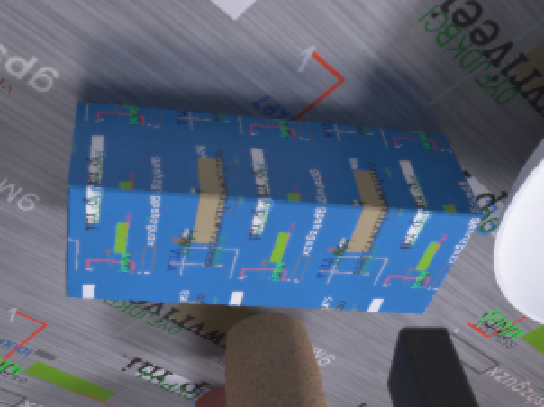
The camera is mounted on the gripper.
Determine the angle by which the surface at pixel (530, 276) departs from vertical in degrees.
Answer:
about 37 deg
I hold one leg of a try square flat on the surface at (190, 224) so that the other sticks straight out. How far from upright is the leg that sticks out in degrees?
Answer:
about 0 deg
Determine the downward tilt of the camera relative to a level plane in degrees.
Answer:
about 45 deg
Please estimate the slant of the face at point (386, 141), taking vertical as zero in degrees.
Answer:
about 0 deg
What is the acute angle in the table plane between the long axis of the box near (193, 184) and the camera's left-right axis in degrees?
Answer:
about 13 deg
